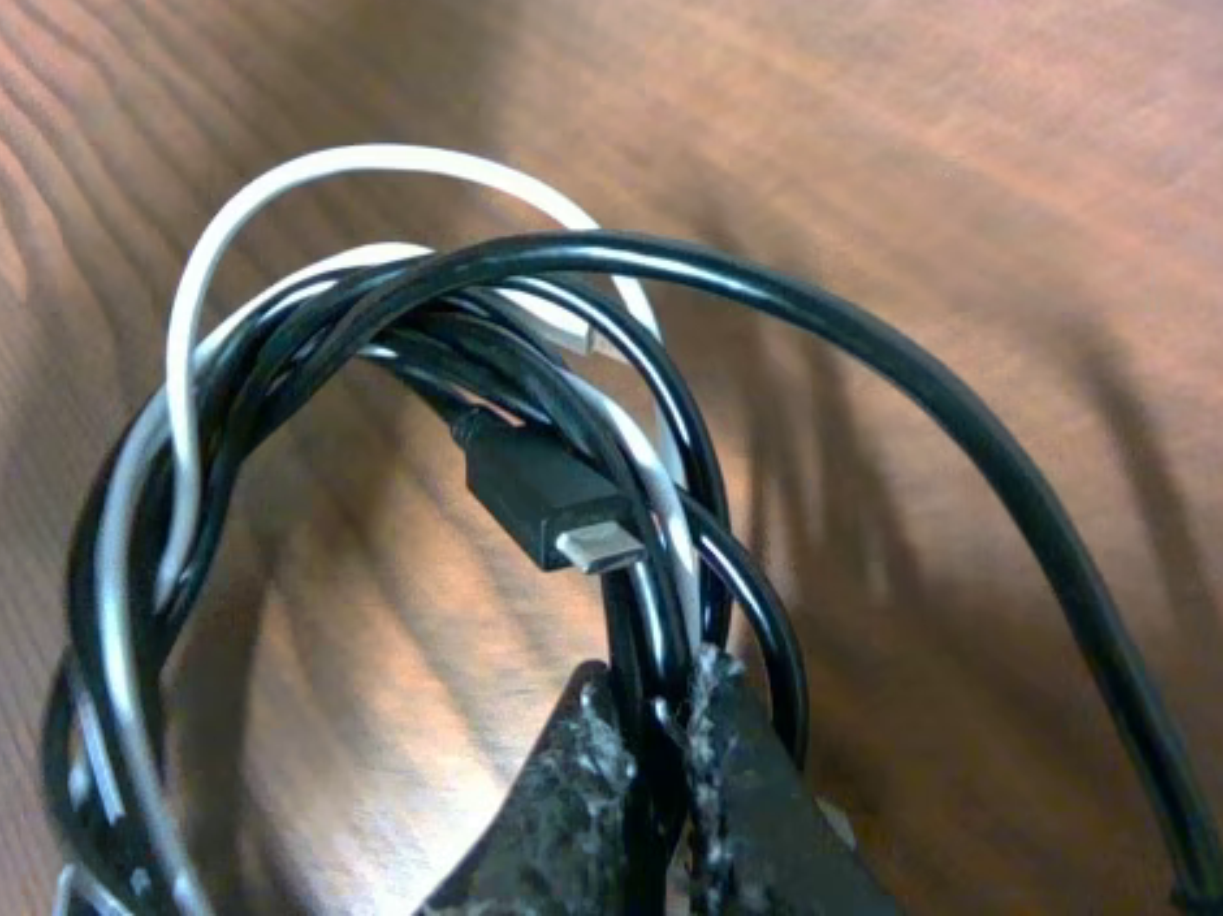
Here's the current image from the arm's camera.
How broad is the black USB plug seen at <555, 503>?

approximately 0.011 metres

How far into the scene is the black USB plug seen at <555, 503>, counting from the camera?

approximately 0.090 metres

